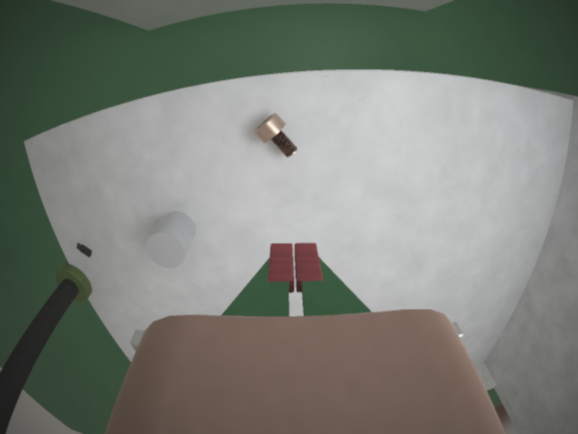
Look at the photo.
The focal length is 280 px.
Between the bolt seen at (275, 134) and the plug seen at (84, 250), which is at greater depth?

the plug

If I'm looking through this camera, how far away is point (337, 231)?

42 centimetres

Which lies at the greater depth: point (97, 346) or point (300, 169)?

point (97, 346)

